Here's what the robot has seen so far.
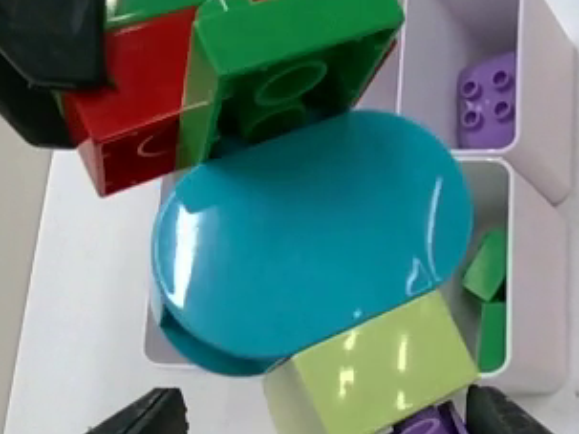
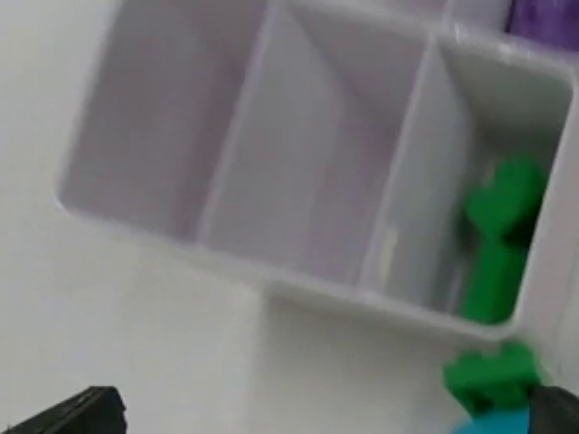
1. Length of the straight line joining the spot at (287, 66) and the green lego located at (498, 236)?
Around 3.9 inches.
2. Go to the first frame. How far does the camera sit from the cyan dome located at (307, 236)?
Roughly 5.2 inches.
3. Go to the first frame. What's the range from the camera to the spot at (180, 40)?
Approximately 5.6 inches.
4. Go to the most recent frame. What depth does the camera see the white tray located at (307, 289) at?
Roughly 10.2 inches.
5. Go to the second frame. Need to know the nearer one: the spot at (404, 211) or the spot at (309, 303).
It's the spot at (404, 211).
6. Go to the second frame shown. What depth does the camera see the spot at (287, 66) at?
The camera is 10.9 inches from the spot at (287, 66).
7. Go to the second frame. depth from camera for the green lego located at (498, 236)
Roughly 11.2 inches from the viewpoint.
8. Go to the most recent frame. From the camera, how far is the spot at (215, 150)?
The depth is 12.6 inches.
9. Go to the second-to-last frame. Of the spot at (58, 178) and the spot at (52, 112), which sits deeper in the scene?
The spot at (58, 178) sits farther back.
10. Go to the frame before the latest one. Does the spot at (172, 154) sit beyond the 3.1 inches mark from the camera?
Yes.
